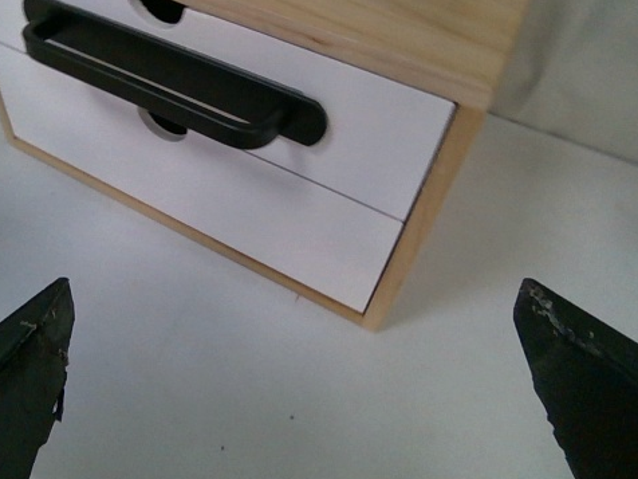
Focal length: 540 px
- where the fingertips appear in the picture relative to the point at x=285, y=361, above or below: above
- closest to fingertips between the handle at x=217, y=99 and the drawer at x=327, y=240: the handle
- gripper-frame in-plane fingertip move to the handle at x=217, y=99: left: 2.0 cm and down: 3.2 cm
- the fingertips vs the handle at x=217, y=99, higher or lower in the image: lower
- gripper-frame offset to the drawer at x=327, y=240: right: 4.4 cm, down: 12.9 cm and forward: 18.5 cm
